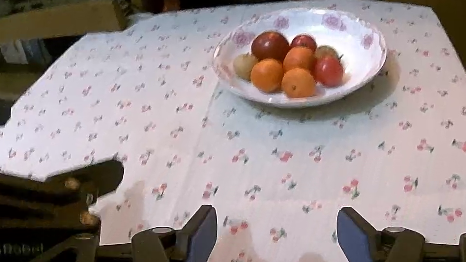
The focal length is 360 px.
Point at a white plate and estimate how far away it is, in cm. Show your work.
Location: (352, 36)
Edges: (213, 58), (385, 58)
Size in the image = 385 − 213 = 172 px
True size ≈ 17.7 cm
Depth = focal length × true size / size in the image = 360 × 17.7 / 172 = 37.0 cm
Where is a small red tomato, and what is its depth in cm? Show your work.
Location: (327, 71)
Edges: (328, 56), (328, 87)
Size in the image = 87 − 56 = 31 px
True size ≈ 3.0 cm
Depth = focal length × true size / size in the image = 360 × 3.0 / 31 = 34.8 cm
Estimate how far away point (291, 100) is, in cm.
30.5
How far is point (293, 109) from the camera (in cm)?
33.9
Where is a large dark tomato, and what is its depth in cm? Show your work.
Location: (269, 45)
Edges: (252, 44), (289, 47)
Size in the image = √((289 − 252)² + (47 − 44)²) = 37 px
True size ≈ 3.8 cm
Depth = focal length × true size / size in the image = 360 × 3.8 / 37 = 37.0 cm
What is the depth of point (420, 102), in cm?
32.8
